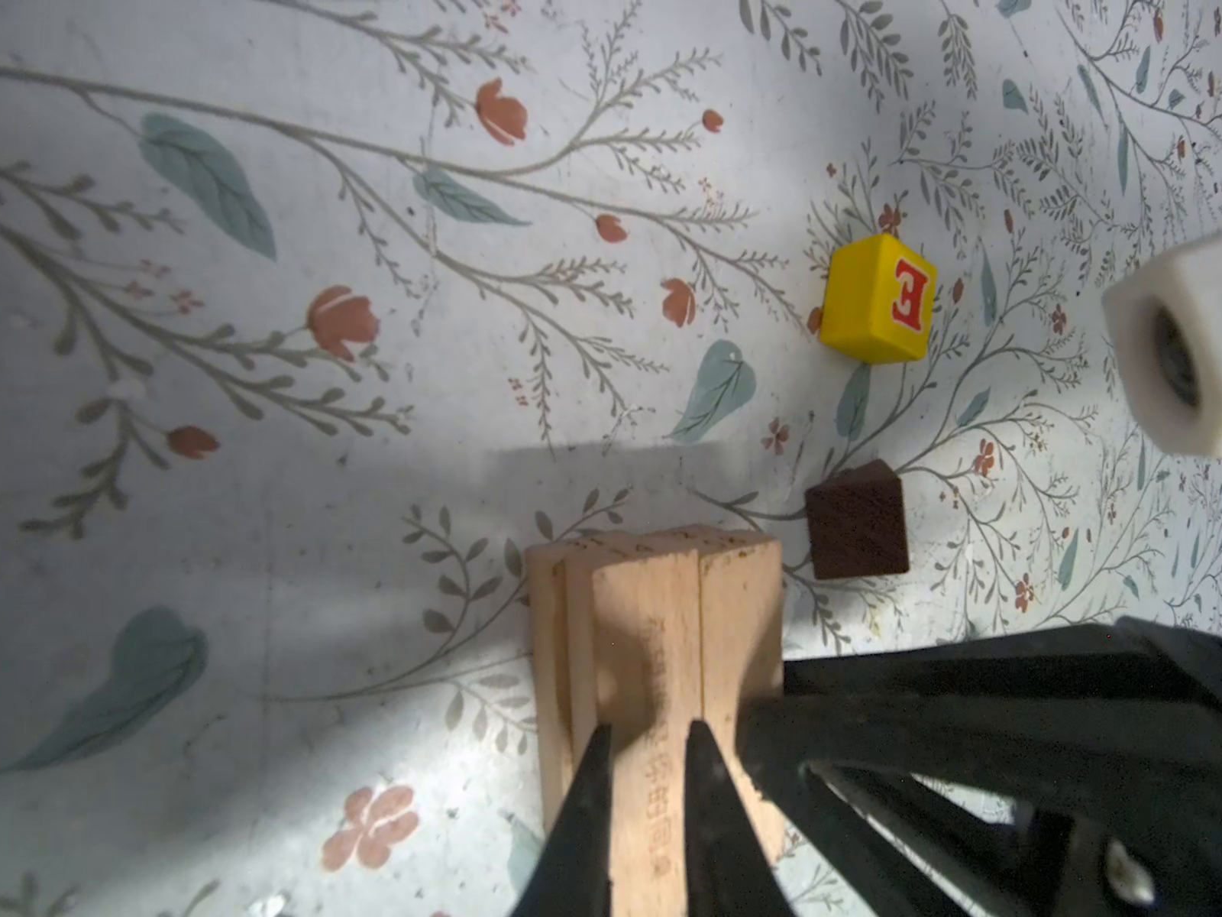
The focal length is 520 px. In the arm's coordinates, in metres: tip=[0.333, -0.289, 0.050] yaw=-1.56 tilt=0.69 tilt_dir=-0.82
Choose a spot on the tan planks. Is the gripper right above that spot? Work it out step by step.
Tan planks: at (654, 618)
Where the gripper would land: (624, 737)
Gap right in the image ≈ 0.006 m
Gap up in the image ≈ 0.020 m
Image right, in the arm's axes = (cos(yaw), sin(yaw)) = (cos(-1.56), sin(-1.56)) = (0.011, -1.000)
Image up, in the arm's axes = (-sin(yaw), cos(yaw)) = (1.000, 0.011)
Move = gap right · image right + gap up · image up = 0.006 · (0.011, -1.000) + 0.020 · (1.000, 0.011) = (0.020, -0.006) m
Goal = tip + move = (0.333, -0.289) + (0.020, -0.006) = (0.353, -0.295) m
Length of the move = √(0.020² + (-0.006)²) = 0.021 m
Lined up (within 0.02 m)? 0.021 ≥ 0.02, so no
